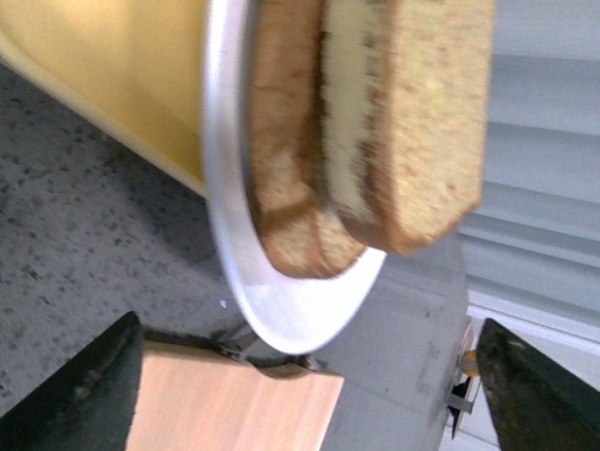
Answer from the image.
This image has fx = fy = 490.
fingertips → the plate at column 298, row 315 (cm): 9.9
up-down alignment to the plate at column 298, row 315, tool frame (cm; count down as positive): 5.6
